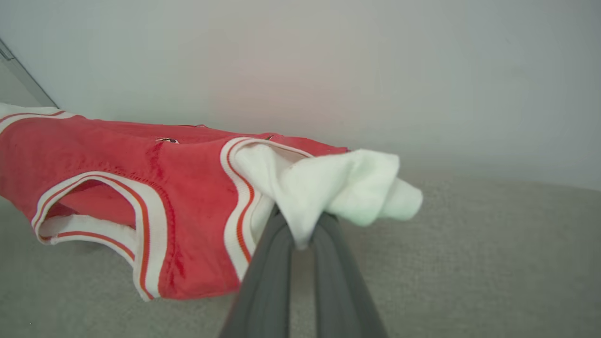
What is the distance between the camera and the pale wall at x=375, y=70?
38.0 cm.
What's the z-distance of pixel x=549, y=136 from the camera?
38.3 cm.
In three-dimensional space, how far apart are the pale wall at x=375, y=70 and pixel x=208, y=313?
39.5 cm.
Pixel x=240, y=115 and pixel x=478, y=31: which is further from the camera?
Pixel x=240, y=115.
